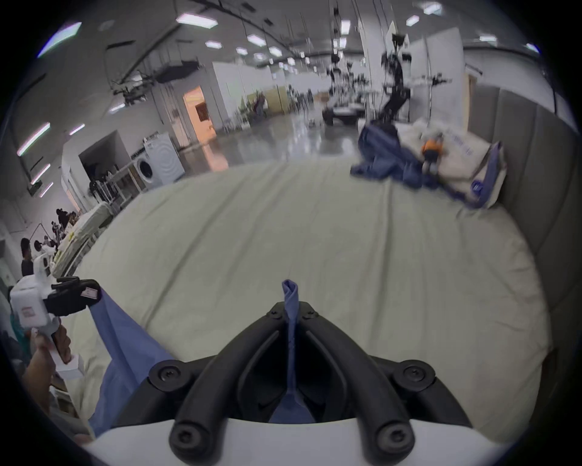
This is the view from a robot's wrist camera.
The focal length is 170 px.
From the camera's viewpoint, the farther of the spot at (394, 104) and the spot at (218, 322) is the spot at (394, 104).
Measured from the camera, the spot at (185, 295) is 27.2 cm away.
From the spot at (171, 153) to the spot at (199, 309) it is 316.3 cm.
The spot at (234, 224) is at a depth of 39.8 cm.
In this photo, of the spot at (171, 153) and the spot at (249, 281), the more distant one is the spot at (171, 153).
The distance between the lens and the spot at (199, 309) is 24.9 cm.
